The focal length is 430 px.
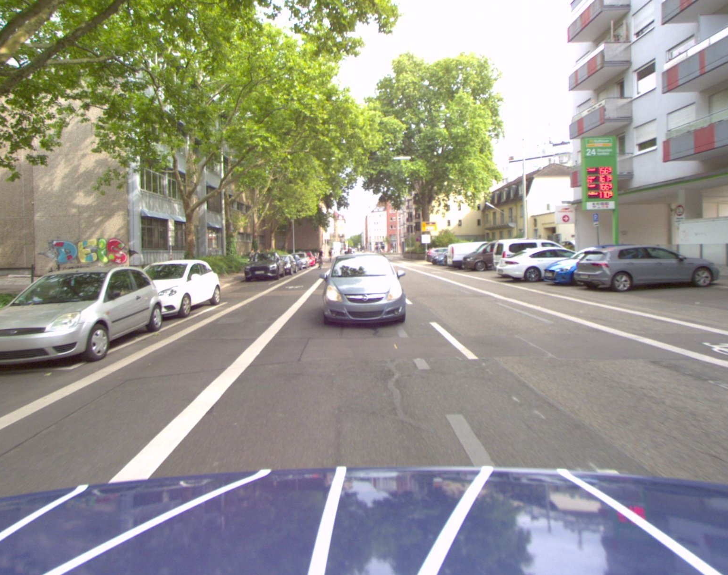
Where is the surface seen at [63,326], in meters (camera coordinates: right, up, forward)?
(-4.39, -0.56, 6.11)

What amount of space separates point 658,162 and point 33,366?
79.7ft

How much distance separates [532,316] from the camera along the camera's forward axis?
10.3 m

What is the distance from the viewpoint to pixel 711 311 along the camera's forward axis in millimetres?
10834

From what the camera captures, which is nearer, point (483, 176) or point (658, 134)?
point (658, 134)

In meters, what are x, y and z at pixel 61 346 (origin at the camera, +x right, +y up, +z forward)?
(-4.25, -0.82, 5.90)

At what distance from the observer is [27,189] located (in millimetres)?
24920

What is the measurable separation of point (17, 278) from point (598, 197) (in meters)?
31.7

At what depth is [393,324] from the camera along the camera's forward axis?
375 inches

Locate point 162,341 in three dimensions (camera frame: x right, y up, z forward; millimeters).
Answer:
(-4092, -1076, 8608)

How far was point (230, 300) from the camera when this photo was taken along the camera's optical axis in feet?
51.1

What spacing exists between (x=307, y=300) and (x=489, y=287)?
24.9 feet

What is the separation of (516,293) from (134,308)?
12.0m

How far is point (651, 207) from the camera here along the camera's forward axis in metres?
27.7

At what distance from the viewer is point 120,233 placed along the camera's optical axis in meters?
25.4

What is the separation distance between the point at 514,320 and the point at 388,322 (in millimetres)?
2763

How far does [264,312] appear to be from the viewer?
12204 millimetres

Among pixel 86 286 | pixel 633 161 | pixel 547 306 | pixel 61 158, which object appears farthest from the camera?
pixel 61 158

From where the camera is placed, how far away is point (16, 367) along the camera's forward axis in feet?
18.7

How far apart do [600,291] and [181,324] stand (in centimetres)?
1348

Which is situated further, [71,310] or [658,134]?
[658,134]

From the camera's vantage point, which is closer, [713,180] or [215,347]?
[215,347]

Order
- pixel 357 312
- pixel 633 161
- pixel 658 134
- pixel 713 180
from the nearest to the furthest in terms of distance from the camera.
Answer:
pixel 357 312, pixel 713 180, pixel 658 134, pixel 633 161
